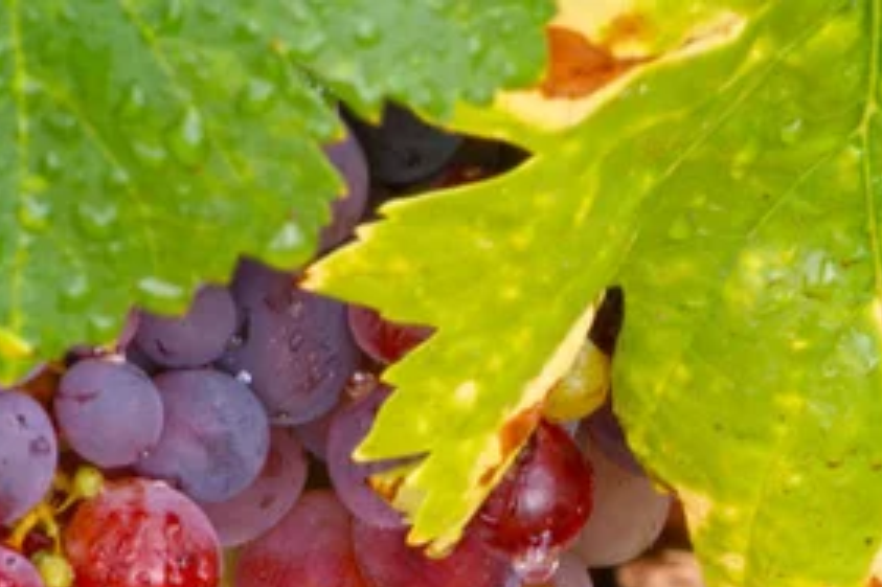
(1) What's the actual width across the purple grape seen at (290, 346)?
Solution: 1.8 cm.
(2) Please tell me the depth of the purple grape seen at (290, 346) as seen from the camera.
Solution: 36.8 cm.
